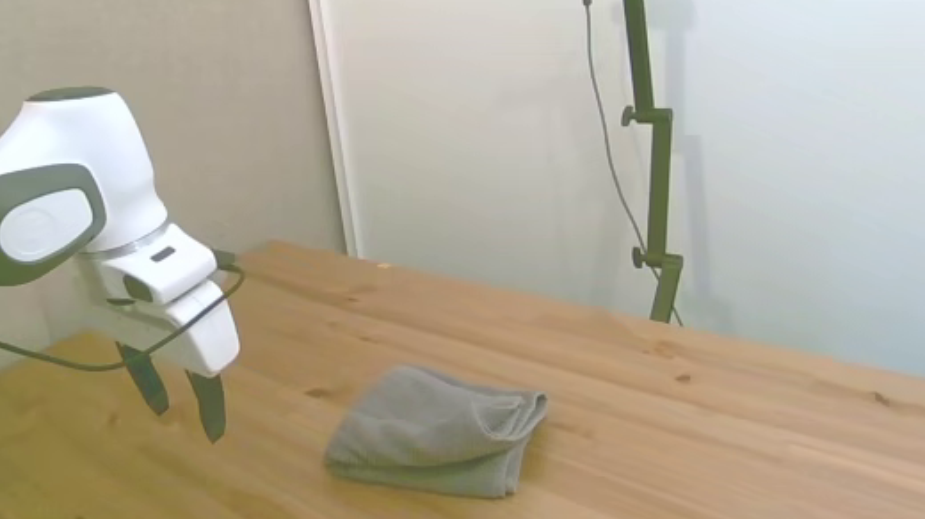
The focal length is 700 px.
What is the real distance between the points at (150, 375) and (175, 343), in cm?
12.3
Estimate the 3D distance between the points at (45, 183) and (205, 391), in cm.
24.8
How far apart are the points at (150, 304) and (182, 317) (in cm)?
3.6
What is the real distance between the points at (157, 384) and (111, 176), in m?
0.26
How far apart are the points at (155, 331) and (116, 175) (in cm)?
15.2
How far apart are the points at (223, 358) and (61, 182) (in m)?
0.20
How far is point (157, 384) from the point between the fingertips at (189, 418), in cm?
5.0
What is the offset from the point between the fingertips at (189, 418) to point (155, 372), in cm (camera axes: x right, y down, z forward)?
-3.8, -4.2, 1.3
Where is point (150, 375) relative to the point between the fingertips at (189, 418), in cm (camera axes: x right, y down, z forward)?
-4.2, -4.0, 0.8
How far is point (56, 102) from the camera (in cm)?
54.9
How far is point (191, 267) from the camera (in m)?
0.59
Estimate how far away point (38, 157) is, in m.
0.53
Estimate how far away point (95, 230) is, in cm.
54.8
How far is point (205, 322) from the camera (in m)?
0.59
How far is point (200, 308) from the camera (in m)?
0.59
